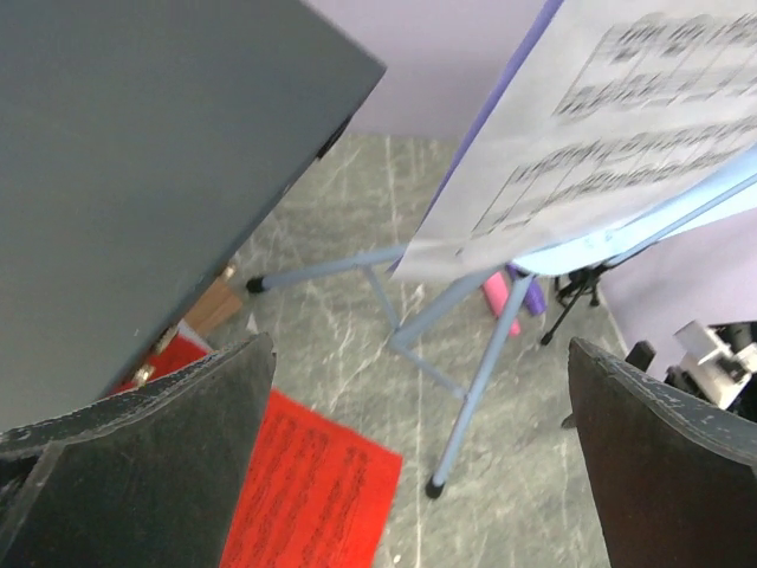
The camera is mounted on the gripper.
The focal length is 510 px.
The white page is on the left or the right of the end effector?
Right.

How far in the gripper's pointing direction does the white page lie beyond the fingertips?
Around 48 millimeters.

